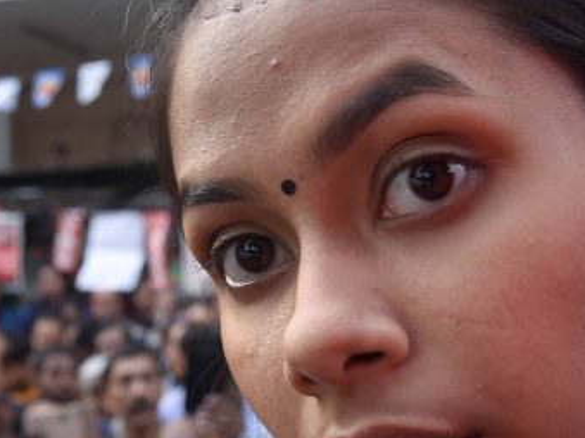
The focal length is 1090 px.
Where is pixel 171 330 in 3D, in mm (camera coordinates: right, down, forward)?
(-749, 691, 6706)

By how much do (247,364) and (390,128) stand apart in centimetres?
26

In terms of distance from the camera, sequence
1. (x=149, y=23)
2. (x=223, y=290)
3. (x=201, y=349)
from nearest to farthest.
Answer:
(x=223, y=290), (x=149, y=23), (x=201, y=349)

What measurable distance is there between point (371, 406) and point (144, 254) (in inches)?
370

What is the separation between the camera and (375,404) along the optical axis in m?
0.84

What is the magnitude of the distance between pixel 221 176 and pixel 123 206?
416 inches

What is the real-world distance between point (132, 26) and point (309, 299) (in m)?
0.67

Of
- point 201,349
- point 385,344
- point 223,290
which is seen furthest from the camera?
point 201,349

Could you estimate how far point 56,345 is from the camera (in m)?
6.59

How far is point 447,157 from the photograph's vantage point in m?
0.87

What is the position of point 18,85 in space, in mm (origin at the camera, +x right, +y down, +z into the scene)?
(-3712, -1815, 14507)

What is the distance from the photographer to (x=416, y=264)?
0.85 meters

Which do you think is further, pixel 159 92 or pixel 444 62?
pixel 159 92

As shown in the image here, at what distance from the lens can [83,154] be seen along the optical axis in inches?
809

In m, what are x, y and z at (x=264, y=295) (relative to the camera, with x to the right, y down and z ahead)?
(-0.02, 0.07, 0.97)

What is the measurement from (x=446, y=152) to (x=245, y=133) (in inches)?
6.7

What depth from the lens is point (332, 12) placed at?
902 millimetres

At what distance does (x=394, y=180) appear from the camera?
87cm

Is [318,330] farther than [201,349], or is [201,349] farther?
[201,349]

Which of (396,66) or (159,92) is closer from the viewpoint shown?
(396,66)

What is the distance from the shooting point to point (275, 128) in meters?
0.90

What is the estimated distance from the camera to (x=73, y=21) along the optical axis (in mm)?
18694

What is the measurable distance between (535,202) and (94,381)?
204 inches
